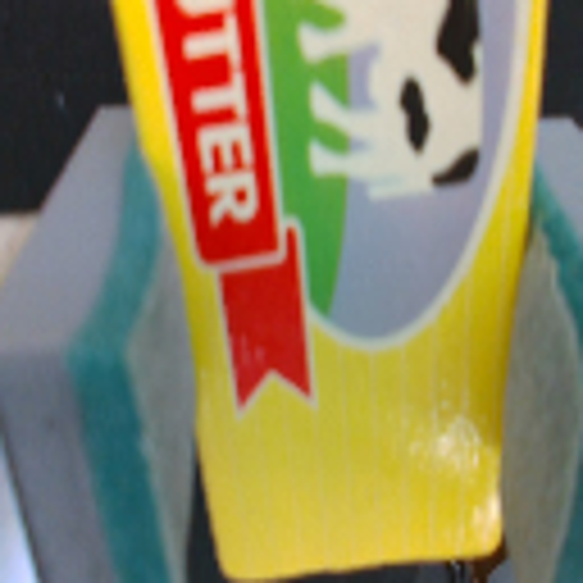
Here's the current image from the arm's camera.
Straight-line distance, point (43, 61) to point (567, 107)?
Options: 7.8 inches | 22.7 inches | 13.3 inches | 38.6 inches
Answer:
7.8 inches
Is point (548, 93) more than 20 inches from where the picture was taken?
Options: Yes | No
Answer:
No
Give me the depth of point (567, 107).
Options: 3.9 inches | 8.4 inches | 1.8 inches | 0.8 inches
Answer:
8.4 inches
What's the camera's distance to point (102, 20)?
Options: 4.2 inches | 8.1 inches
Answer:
8.1 inches
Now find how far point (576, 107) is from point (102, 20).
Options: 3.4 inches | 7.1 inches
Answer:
7.1 inches
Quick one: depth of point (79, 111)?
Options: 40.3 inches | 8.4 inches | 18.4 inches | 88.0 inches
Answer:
8.4 inches
